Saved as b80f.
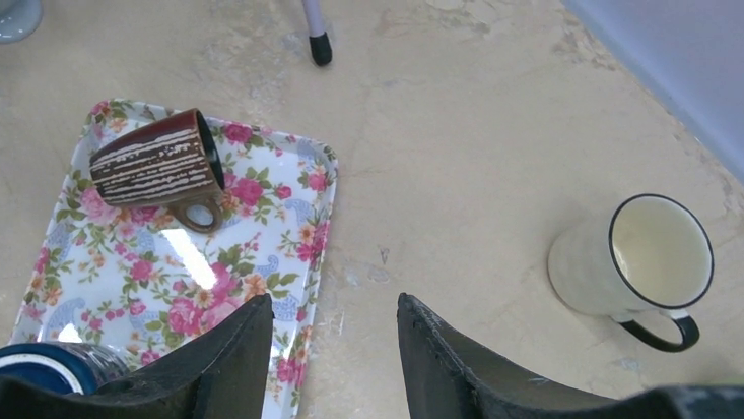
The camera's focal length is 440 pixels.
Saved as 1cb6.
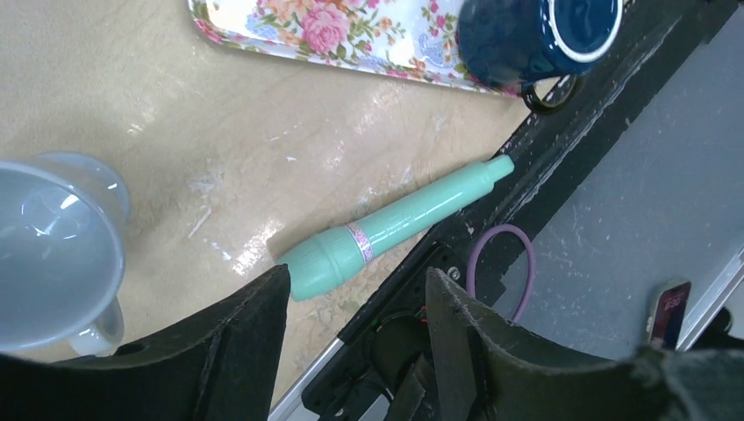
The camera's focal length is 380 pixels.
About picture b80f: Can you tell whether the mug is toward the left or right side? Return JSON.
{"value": "left"}
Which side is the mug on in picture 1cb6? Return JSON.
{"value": "left"}
